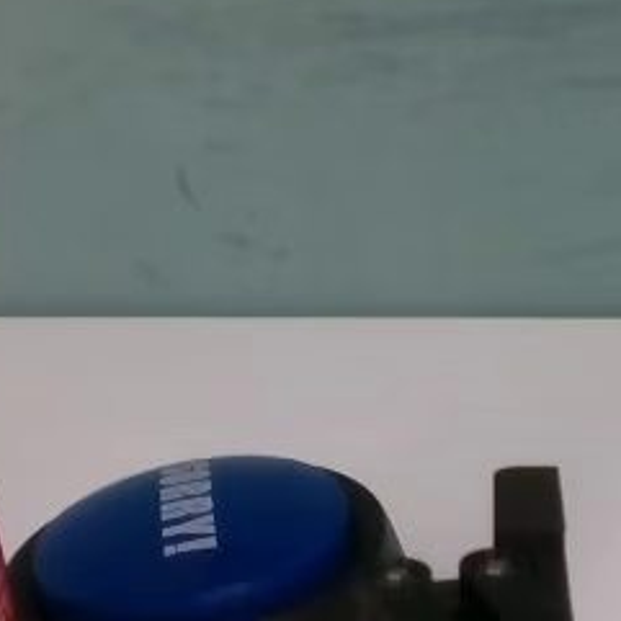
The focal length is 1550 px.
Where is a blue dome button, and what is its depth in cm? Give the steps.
Location: (186, 550)
Endpoints: (33, 576), (351, 523)
Apparent size = √((351 - 33)² + (576 - 523)²) = 322 px
True size ≈ 6.3 cm
Depth = focal length · true size / apparent size = 1550 · 6.3 / 322 = 30.3 cm
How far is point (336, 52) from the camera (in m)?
0.510
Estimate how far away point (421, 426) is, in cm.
44.8
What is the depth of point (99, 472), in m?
0.441
